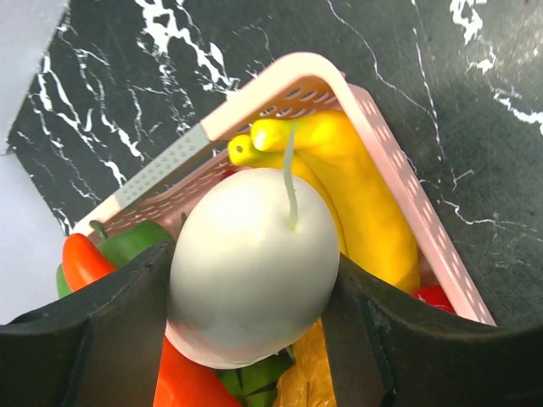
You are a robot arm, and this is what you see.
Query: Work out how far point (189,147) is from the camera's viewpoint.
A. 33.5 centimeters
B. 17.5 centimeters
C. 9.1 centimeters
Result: B
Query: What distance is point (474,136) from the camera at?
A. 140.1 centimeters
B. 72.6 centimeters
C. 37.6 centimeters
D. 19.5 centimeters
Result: D
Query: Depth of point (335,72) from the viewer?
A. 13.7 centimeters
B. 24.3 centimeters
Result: A
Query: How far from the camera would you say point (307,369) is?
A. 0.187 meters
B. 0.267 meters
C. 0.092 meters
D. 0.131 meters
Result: A
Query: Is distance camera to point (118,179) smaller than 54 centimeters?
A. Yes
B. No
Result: A
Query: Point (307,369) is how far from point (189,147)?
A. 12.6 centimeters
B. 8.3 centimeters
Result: A
